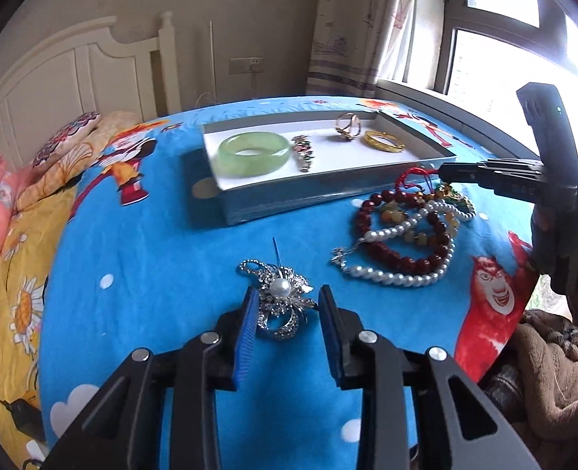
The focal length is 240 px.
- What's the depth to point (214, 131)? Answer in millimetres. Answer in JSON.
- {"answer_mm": 272}
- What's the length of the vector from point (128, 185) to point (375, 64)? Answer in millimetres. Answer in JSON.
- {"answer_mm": 832}
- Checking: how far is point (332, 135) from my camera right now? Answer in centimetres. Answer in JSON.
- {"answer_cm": 31.0}
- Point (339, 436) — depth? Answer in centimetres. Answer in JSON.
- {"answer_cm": 7.9}
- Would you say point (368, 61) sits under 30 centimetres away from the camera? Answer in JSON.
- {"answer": false}
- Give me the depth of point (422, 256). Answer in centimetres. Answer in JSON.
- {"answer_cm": 15.9}
